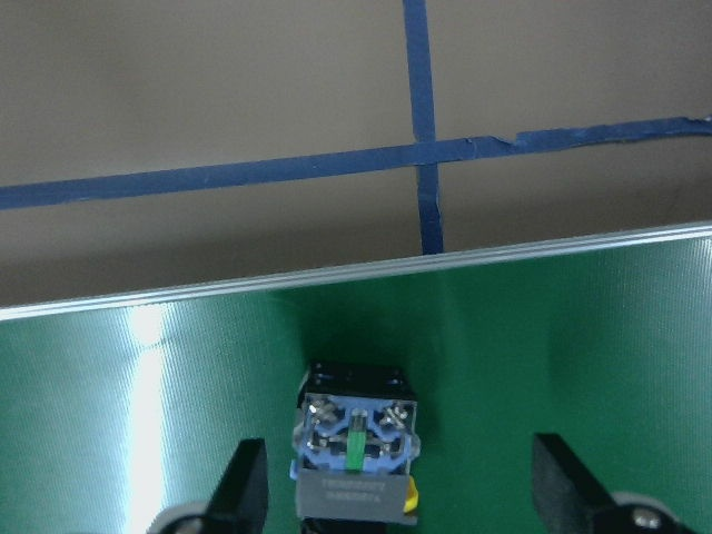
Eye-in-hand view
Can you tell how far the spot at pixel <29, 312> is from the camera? About 0.167 m.
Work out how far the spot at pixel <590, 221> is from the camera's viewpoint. About 0.238 m.
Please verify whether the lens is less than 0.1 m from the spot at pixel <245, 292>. No.
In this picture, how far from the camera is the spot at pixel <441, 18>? About 0.223 m.
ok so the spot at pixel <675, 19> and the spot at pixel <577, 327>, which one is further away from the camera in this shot The spot at pixel <675, 19>.
